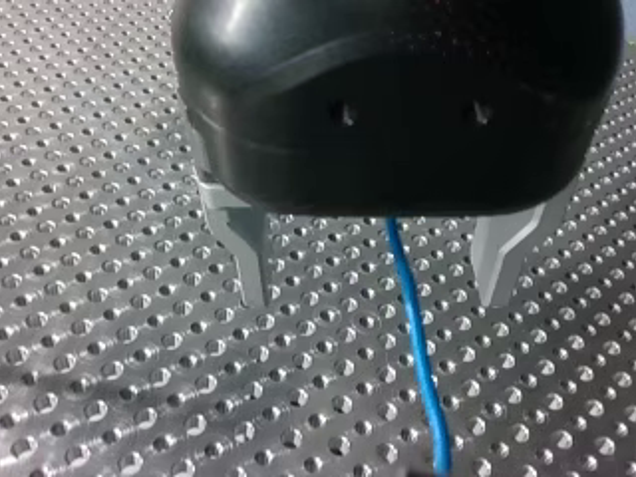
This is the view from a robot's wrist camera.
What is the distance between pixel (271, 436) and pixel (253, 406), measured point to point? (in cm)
1.6 centimetres
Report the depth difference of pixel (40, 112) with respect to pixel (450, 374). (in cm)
11.0 centimetres
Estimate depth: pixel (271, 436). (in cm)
24.8 centimetres
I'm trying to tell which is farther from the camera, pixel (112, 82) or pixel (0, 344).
pixel (112, 82)
